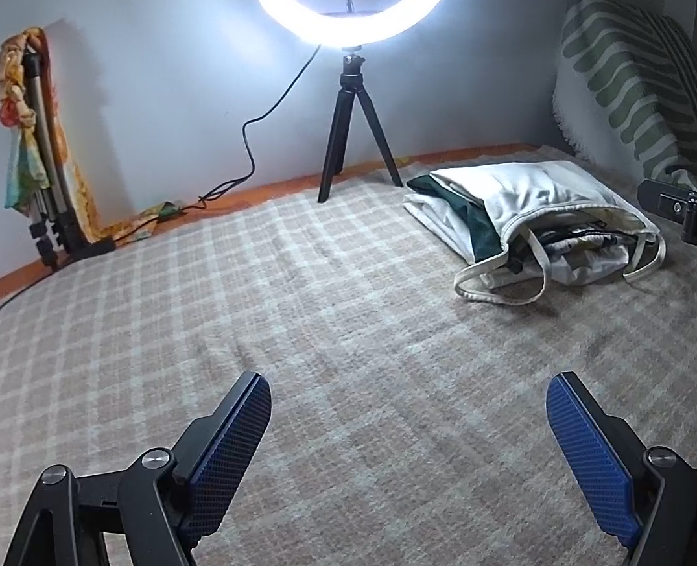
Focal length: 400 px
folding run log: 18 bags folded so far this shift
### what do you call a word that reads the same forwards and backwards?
A word that reads the same both ways is called a palindrome.

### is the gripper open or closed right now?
Wide open

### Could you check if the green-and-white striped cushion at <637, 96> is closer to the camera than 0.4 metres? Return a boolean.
false

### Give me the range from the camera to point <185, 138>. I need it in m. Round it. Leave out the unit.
0.51

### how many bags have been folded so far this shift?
18 bags have been folded so far this shift.

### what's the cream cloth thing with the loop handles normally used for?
It's normally used for carrying things like shopping or clothes.

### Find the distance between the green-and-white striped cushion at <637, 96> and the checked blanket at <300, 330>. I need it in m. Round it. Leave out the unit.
0.74

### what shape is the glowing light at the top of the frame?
Ring-shaped

